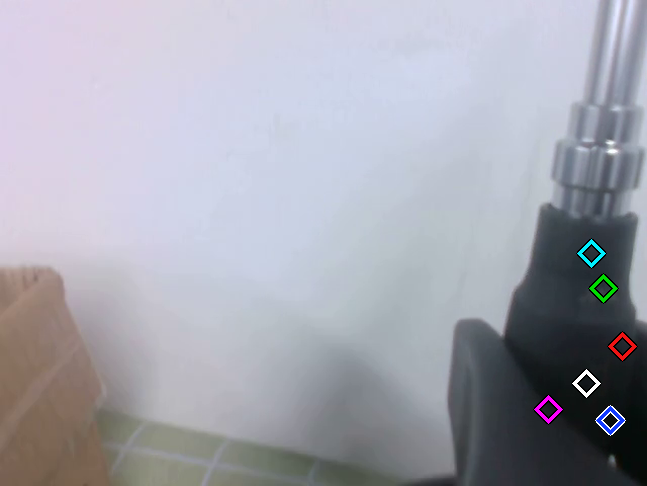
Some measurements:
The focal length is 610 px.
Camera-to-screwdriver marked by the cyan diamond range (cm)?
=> 9.9 cm
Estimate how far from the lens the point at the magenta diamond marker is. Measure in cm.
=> 8.3 cm
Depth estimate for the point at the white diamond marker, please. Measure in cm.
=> 10.0 cm
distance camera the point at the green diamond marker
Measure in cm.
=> 9.9 cm
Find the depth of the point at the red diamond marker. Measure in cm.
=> 10.0 cm
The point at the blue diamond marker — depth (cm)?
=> 10.5 cm
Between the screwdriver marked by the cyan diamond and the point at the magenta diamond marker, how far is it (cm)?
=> 2.9 cm
